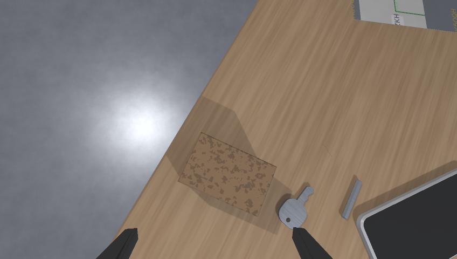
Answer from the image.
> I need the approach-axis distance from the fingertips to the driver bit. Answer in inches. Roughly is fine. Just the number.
4
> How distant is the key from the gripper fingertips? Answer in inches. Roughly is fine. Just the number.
5
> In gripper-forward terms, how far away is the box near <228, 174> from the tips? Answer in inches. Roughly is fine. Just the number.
2
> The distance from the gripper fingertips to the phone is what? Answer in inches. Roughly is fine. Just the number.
8
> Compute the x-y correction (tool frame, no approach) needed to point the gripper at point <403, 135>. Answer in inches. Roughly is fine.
8 to the right, 0 up
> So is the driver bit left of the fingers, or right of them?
right
